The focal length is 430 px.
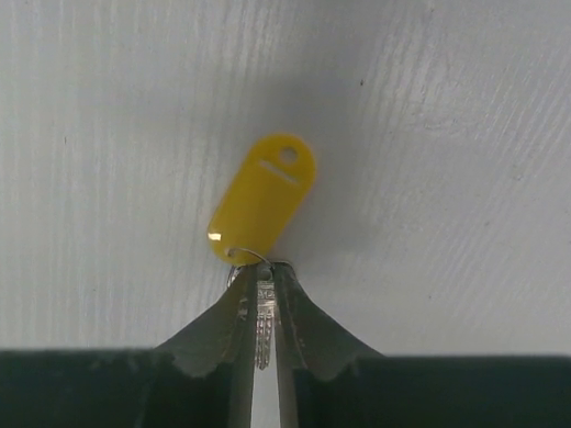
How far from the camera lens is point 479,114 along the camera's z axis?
5.03 inches

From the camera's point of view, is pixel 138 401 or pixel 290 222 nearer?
pixel 138 401

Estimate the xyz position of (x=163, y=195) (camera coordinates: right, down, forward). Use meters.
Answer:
(-0.041, -0.006, 0.143)

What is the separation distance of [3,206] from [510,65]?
0.169 metres

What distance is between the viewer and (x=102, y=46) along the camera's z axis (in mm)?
124

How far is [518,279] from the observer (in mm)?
150

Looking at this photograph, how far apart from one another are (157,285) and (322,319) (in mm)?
85

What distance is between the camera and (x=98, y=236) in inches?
5.94

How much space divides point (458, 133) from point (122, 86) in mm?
102

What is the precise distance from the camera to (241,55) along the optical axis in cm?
12.3

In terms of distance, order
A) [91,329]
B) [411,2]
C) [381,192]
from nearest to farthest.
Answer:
[411,2]
[381,192]
[91,329]

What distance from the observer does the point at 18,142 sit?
13.7 cm

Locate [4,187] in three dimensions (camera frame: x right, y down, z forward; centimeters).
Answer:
(-9.8, -0.9, 14.4)

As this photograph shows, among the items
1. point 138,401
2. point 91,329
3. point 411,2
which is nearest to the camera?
point 138,401

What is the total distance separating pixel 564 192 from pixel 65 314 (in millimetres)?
185

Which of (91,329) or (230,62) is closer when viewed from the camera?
(230,62)

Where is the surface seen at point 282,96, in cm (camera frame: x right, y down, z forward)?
(-0.1, -3.5, 12.7)

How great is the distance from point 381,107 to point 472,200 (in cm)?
4.3

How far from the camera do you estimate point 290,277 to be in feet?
0.431

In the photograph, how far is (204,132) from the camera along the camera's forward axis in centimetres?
13.3

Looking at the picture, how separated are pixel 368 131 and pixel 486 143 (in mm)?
36

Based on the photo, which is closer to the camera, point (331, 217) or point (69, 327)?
point (331, 217)

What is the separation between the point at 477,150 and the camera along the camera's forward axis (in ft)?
0.433
